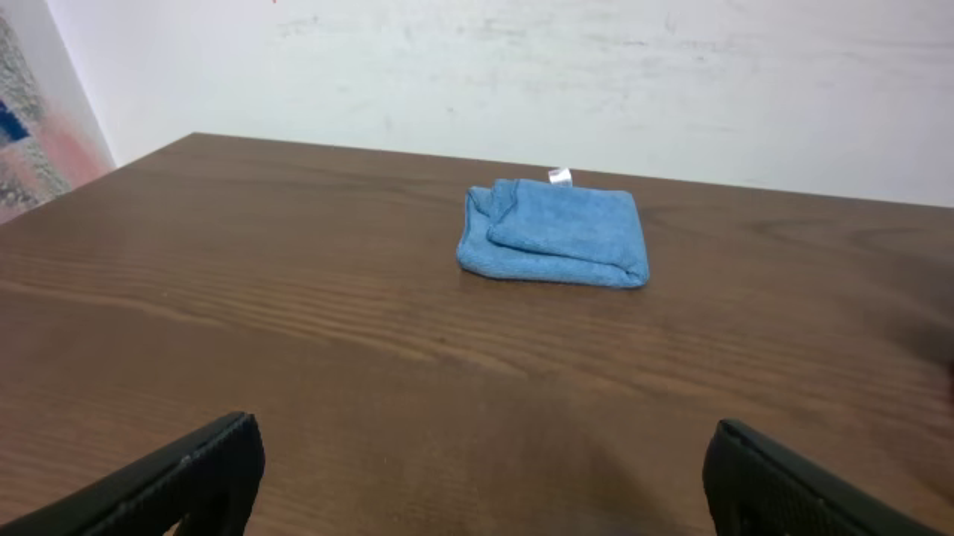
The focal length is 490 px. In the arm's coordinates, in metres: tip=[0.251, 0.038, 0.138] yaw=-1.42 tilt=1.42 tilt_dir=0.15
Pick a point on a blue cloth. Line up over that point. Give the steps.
Blue cloth: pixel (547, 233)
Spot straight below the gripper: below the picture
Error right in the picture ≈ 0.058 m
Error up in the picture ≈ 0.303 m
Picture right, in the arm's axes = (cos(yaw), sin(yaw)) = (cos(-1.42), sin(-1.42)) = (0.150, -0.989)
Picture up, in the arm's axes = (-sin(yaw), cos(yaw)) = (0.989, 0.150)
Move = error right × picture right + error up × picture up = 0.058 × (0.150, -0.989) + 0.303 × (0.989, 0.150) = (0.308, -0.012) m
Target = tip + move = (0.251, 0.038) + (0.308, -0.012) = (0.559, 0.026) m
Length of the move = √(0.308² + (-0.012)²) = 0.308 m
Lined up before the move (within 0.02 m)? 0.308 ≥ 0.02, so no
